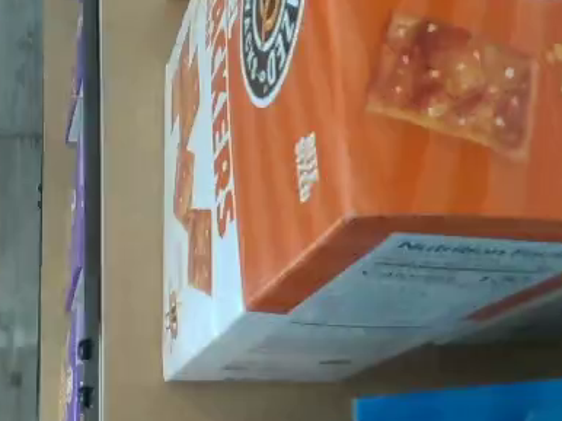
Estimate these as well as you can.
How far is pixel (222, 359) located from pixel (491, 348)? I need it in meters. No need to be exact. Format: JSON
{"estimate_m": 0.13}
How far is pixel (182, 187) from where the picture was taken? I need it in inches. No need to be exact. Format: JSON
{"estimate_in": 12}
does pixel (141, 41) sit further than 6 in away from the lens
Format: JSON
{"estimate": true}
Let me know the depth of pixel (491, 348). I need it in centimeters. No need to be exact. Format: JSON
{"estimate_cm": 37}
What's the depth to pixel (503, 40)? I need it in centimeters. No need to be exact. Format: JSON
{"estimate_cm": 17}
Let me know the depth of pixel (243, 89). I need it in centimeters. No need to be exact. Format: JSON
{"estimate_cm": 23}
